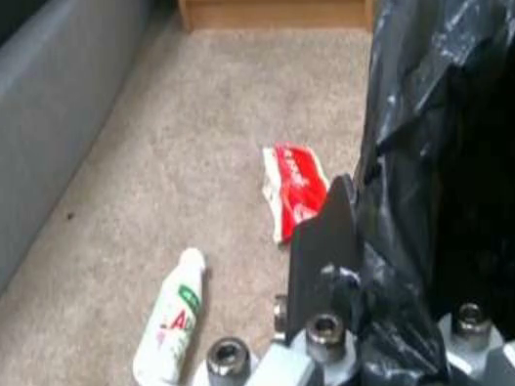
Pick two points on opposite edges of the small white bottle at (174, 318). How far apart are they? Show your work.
True size ≈ 4.7 cm
Opposite edges: (151, 311), (194, 325)
Size in pixels = sqrt((194 - 151)^2 + (325 - 311)^2) = 45 px
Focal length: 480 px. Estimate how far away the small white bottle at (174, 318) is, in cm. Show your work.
Depth = focal length * true size / size in pixels = 480 * 4.7 / 45 = 50.1 cm
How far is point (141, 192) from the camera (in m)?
0.705
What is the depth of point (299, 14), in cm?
93.5
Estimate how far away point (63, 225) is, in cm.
67.9
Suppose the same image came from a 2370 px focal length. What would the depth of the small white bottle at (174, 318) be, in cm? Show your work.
Depth = focal length * true size / size in pixels = 2370 * 4.7 / 45 = 247.5 cm
